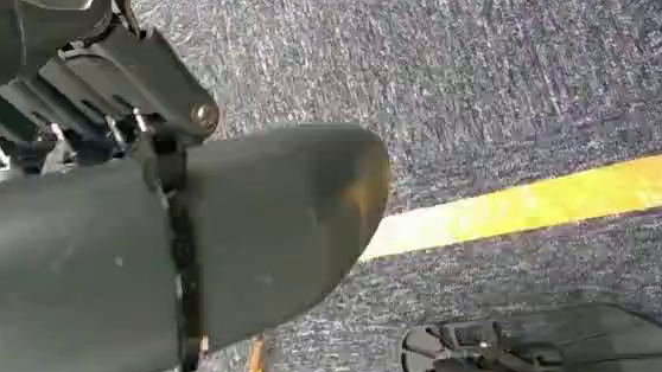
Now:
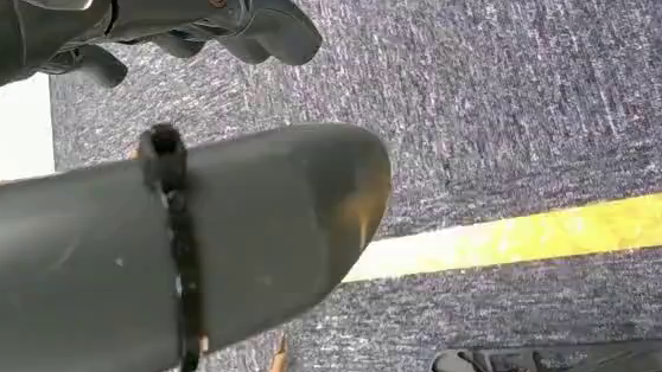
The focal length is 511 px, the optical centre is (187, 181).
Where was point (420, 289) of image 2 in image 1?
[389, 270]
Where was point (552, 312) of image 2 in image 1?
[509, 284]
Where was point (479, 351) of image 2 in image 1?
[445, 325]
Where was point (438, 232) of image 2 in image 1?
[403, 215]
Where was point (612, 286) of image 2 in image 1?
[562, 256]
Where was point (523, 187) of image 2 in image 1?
[479, 168]
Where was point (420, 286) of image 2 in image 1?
[389, 267]
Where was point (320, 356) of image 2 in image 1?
[298, 341]
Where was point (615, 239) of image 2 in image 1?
[563, 212]
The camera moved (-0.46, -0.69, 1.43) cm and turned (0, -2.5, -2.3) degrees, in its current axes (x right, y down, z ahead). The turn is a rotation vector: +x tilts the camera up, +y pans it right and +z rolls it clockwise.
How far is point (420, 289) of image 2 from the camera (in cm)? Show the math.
Same point in image 1: (389, 270)
Lens distortion: small
With the camera's turn undone = (389, 270) rotated by (0, 2.5, 2.3) degrees = (411, 280)
Parallax in x = 411 - 420 = -9 px, too small to triangulate
Estimated depth ~ 54.3 cm
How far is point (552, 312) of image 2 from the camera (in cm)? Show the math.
Same point in image 1: (509, 284)
Lens distortion: small
With the camera's turn undone = (509, 284) rotated by (0, 2.5, 2.3) degrees = (536, 301)
Parallax in x = 536 - 552 = -16 px
Pixels from centre = 536 - 187 = 349 px
Depth = (focal length * move right - pixels from centre * move ahead) / parallax = (511 * (-0.46) - 349 * 1.43) / (-16) = (-235.06 - 499.07) / (-16) = -734.13 / (-16) = 45.9 cm
